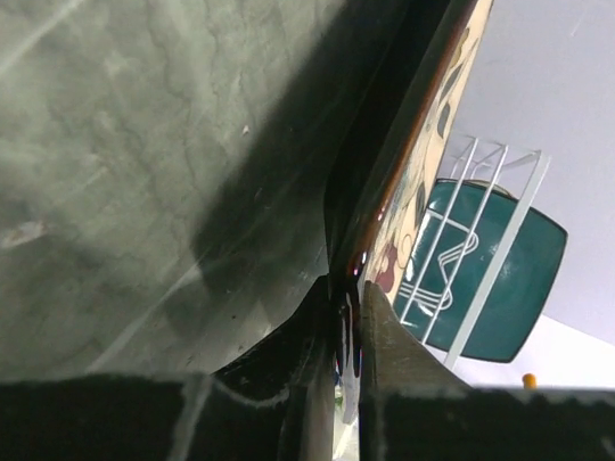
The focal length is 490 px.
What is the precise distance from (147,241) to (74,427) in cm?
4.2

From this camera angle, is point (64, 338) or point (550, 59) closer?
point (64, 338)

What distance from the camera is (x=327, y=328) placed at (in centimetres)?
10.5

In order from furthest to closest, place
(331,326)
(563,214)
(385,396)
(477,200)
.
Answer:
(563,214), (477,200), (331,326), (385,396)

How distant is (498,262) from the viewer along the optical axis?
16.41 inches

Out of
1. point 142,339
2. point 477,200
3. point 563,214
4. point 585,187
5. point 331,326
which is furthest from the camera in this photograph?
point 563,214

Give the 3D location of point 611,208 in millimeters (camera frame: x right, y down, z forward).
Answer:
(433, -31, 649)

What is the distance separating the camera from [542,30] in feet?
1.659

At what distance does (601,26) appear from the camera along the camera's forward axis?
0.472 meters

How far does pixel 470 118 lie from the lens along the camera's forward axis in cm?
64.5

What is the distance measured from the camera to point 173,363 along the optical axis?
0.346 feet

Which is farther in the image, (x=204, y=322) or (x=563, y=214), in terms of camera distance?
(x=563, y=214)

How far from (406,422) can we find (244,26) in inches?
2.43

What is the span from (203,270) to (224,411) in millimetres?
64

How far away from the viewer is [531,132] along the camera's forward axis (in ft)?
2.025

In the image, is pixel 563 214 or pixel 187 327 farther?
pixel 563 214

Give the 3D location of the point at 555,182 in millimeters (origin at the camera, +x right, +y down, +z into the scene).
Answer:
(353, -68, 661)

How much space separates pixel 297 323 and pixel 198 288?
0.021 meters

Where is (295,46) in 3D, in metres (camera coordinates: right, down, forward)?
(-0.002, -0.035, 0.094)

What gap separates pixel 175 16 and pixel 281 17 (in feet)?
0.096

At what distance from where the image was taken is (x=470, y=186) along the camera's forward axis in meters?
0.510

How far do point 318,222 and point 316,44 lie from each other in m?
0.087

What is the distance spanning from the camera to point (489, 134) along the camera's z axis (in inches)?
25.66
